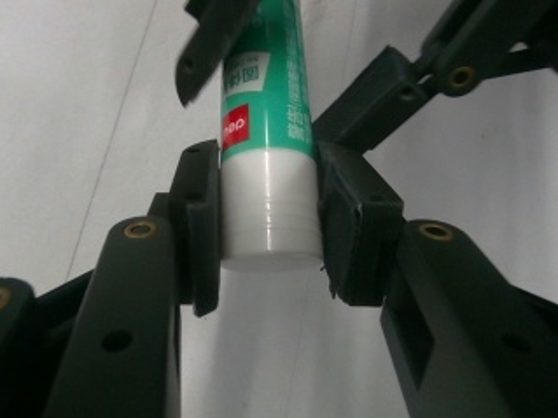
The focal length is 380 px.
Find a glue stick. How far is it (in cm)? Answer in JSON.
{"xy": [270, 242], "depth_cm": 7.8}
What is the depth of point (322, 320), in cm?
14.9
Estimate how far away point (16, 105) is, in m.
0.16
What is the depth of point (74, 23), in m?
0.17
